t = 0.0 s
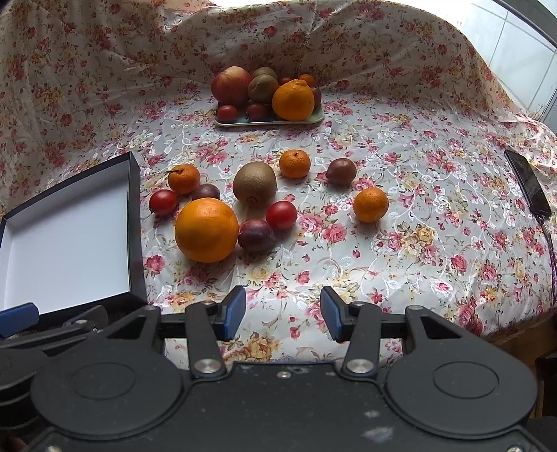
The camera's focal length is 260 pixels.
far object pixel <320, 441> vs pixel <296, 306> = Pixel <296, 306>.
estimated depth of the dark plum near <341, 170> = 31.0 cm.
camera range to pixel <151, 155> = 36.6 cm.
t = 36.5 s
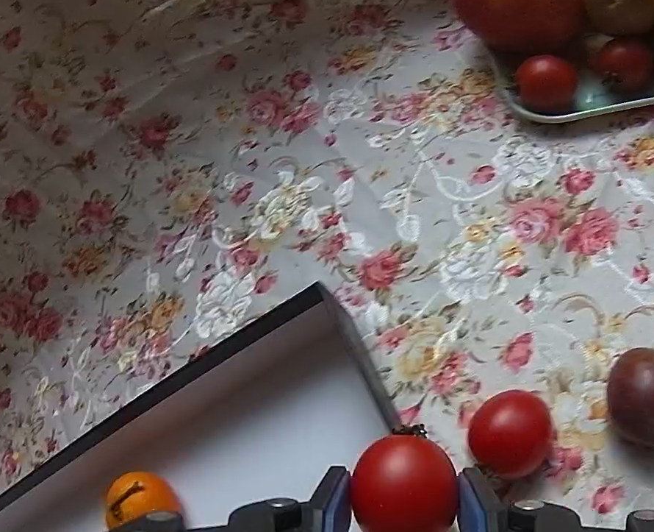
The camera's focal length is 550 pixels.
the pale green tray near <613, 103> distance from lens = 26.6 cm.
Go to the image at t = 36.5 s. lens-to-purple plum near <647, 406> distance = 16.9 cm.
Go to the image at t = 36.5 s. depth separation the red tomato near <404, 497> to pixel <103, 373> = 21.8 cm.
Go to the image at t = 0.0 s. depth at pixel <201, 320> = 7.9 cm.
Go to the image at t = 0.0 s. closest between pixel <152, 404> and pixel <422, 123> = Pixel <152, 404>.
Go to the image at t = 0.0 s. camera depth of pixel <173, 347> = 21.5 cm.
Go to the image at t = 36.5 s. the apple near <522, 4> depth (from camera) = 25.9 cm.
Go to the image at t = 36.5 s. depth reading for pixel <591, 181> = 25.1 cm.
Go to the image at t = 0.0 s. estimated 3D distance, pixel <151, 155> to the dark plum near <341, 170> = 29.2 cm.
